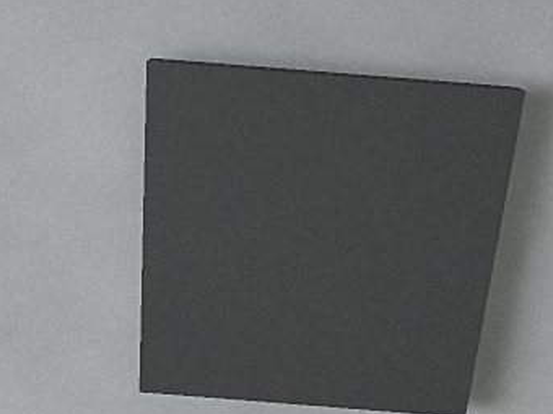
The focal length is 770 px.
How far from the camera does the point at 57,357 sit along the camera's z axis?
7.49 inches

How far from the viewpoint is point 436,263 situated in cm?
17.5

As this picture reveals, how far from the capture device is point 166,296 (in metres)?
0.178

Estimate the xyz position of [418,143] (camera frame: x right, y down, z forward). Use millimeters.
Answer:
(31, -14, 166)

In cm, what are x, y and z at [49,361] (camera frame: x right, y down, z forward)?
(-5.7, 3.9, 19.0)

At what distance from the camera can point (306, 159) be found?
168 mm

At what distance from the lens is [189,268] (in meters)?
0.176

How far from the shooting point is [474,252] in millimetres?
174

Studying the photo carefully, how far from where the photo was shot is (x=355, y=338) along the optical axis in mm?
181

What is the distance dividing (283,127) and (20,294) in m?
0.077

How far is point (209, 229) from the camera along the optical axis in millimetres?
173

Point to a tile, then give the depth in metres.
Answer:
(319, 234), 0.173 metres
